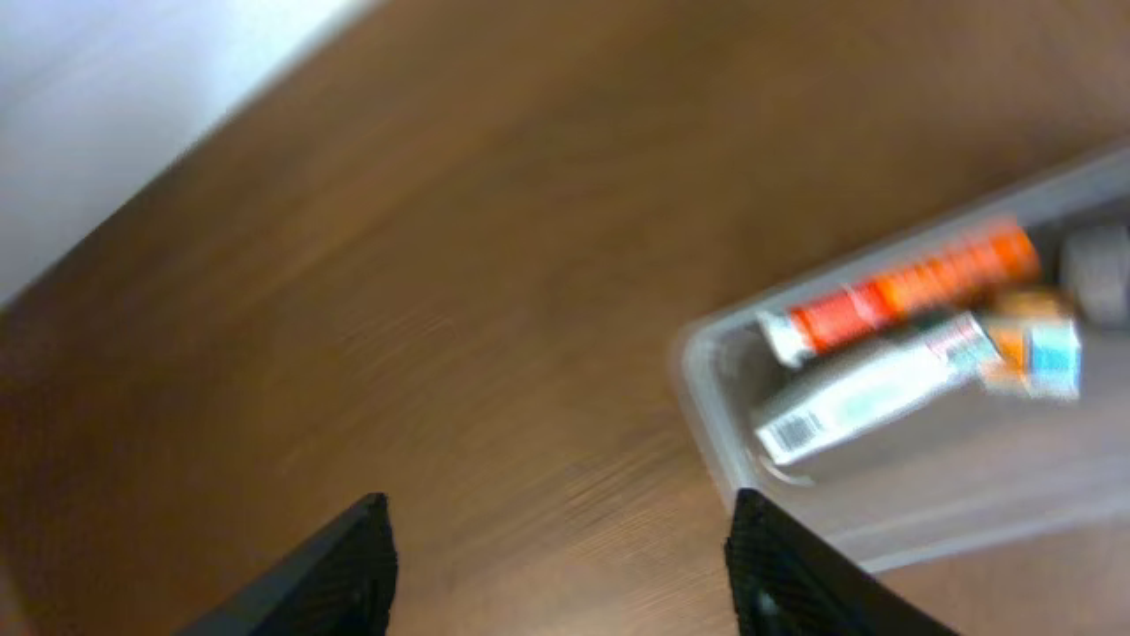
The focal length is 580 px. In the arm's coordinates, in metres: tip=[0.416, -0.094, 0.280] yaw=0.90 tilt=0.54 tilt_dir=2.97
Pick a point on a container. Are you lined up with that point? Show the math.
Container: pixel (994, 469)
Going straight down, the gripper lands at: (689, 378)
Gap right in the image ~ 0.174 m
Gap up in the image ~ -0.046 m
Image right, in the arm's axes = (cos(yaw), sin(yaw)) = (cos(0.90), sin(0.90)) = (0.622, 0.783)
Image up, in the arm's axes = (-sin(yaw), cos(yaw)) = (-0.783, 0.622)
Move = gap right * image right + gap up * image up = 0.174 * (0.622, 0.783) + (-0.046) * (-0.783, 0.622) = (0.144, 0.108) m
Goal = tip + move = (0.416, -0.094) + (0.144, 0.108) = (0.560, 0.014) m
Length of the move = sqrt(0.144**2 + 0.108**2) = 0.180 m
Lined up (within 0.02 m)? 0.180 >= 0.02, so no
